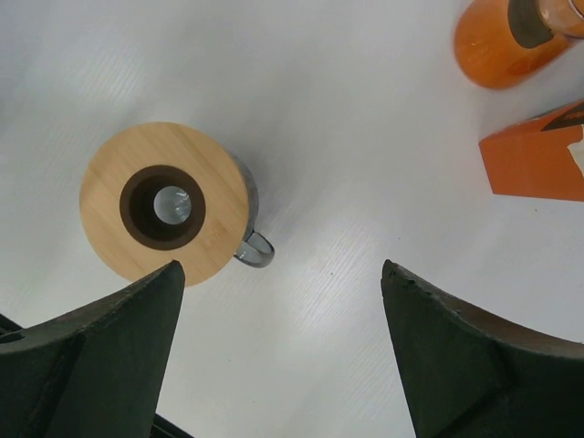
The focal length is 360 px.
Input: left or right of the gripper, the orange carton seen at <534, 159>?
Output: right
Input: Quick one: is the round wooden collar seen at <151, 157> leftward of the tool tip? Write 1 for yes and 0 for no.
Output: 1
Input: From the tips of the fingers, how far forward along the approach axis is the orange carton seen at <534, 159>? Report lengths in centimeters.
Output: 13.7 centimeters
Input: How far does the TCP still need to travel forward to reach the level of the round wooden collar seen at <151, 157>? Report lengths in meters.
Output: 0.113 meters
